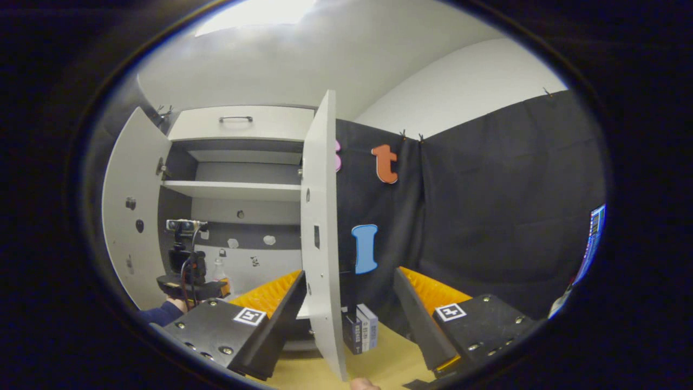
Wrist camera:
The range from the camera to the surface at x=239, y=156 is 51.1 centimeters.
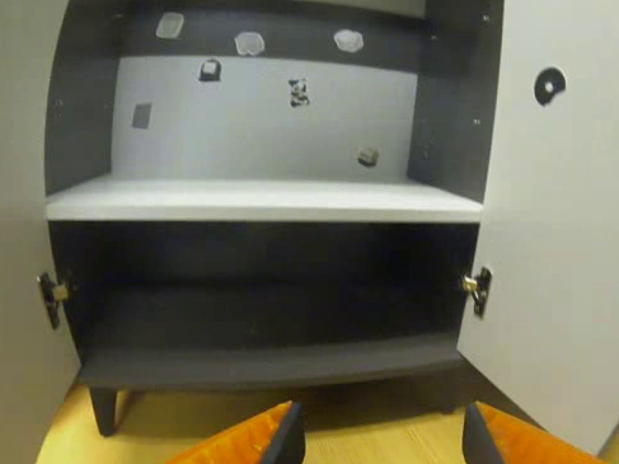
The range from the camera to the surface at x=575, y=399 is 22.3 centimeters.
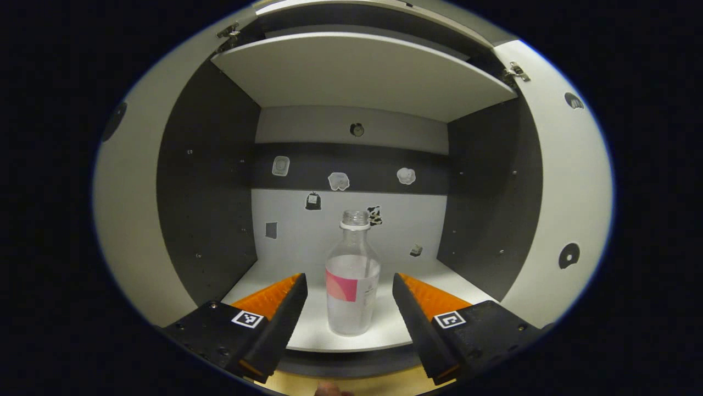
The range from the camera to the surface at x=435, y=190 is 38.1 centimeters.
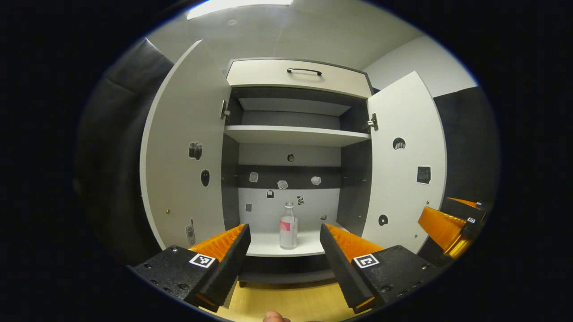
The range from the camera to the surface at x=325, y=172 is 62.8 centimeters.
